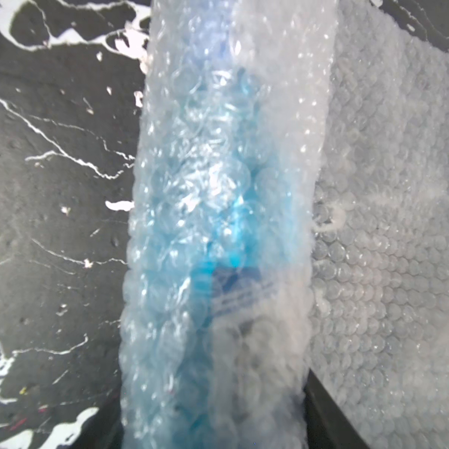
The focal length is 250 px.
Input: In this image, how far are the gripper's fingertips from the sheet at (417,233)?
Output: 14.7 cm
